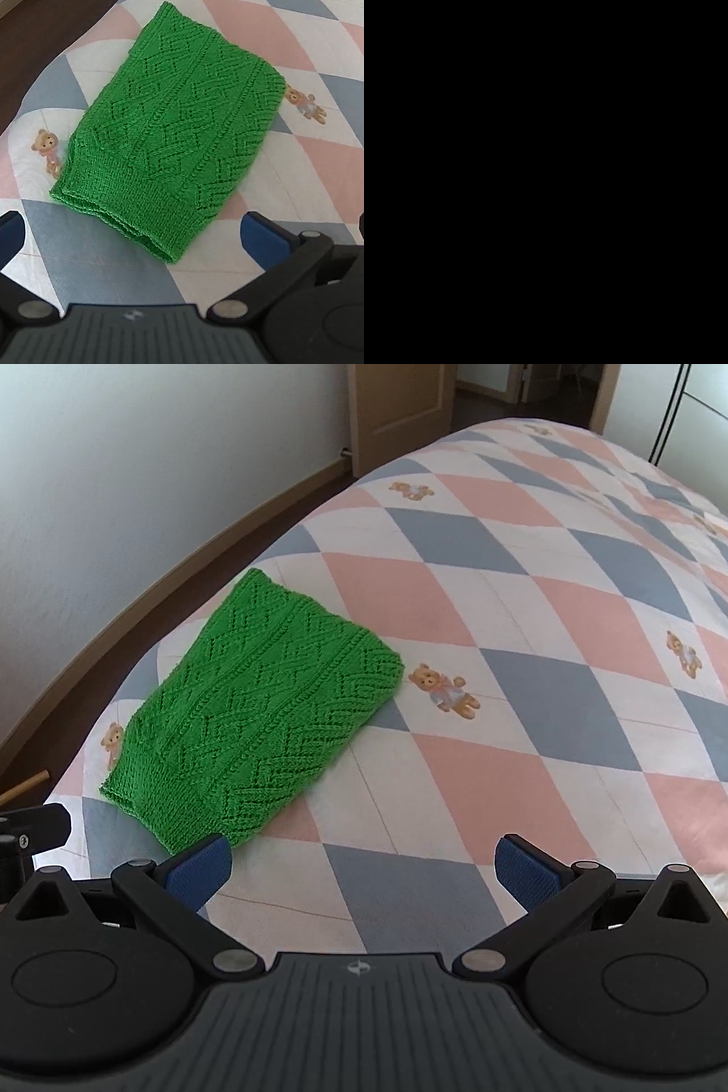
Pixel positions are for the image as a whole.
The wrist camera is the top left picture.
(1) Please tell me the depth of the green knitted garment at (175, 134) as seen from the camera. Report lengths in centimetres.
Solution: 34
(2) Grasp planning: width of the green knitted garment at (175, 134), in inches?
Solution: 7
